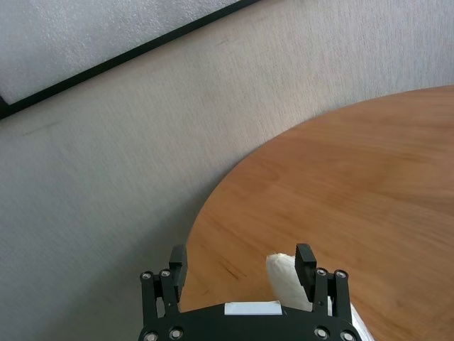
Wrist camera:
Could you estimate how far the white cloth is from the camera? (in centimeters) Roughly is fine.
Approximately 23 cm
